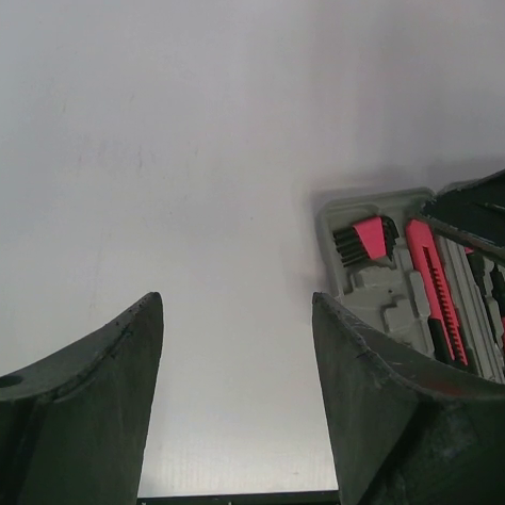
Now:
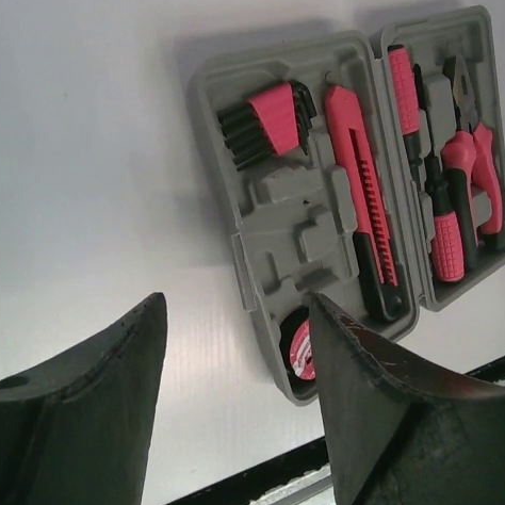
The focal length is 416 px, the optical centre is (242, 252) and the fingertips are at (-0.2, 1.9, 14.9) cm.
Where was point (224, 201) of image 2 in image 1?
[333, 283]
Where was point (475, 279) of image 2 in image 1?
out of view
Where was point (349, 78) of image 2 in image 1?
[424, 215]
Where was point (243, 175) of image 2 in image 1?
[347, 269]
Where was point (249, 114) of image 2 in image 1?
[353, 234]
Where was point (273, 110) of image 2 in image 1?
[368, 232]
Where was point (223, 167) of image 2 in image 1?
[334, 263]
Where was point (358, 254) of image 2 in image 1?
[432, 334]
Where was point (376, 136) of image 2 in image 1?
[443, 252]
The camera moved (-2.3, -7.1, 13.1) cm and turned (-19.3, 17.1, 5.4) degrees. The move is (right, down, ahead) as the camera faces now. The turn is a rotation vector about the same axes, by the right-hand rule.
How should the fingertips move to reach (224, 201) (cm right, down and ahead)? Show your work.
Same point in image 1: (333, 283)
Lens distortion: small
Without the rotation = (333, 283) rotated by (19.3, -17.1, -5.4) degrees = (203, 137)
Disparity in y = 137 - 201 = -64 px
Pixels from centre = 137 - 252 = -115 px
Depth = (focal length * move down - pixels from centre * move ahead) / disparity = (416 * (-7.1) - (-115) * 13.1) / (-64) = (-2953.6 - (-1506.5)) / (-64) = -1447.1 / (-64) = 22.6 cm
Right of the camera = (x - centre x) * depth / focal length = (224 - 242) * 22.6 / 416 = -1.0 cm
Down from the camera = (y - centre y) * depth / focal length = (201 - 252) * 22.6 / 416 = -2.8 cm
Offset = (right, down, depth) - fingertips = (-1.0, -2.8, 22.6) - (-0.2, 1.9, 14.9) = (-0.8, -4.7, 7.7) cm
Would closing now pinch that exact spot? no
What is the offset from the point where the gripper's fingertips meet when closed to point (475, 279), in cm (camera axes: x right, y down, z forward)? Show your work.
Same point in image 1: out of view, so can't triangulate
Estimated depth: about 32.7 cm
Right of the camera: about 18.5 cm
Down from the camera: about 2.2 cm
Offset = (right, down, depth) - fingertips = (18.5, 2.2, 32.7) - (-0.2, 1.9, 14.9) = (18.7, 0.3, 17.8) cm
Would closing now pinch that exact spot? no
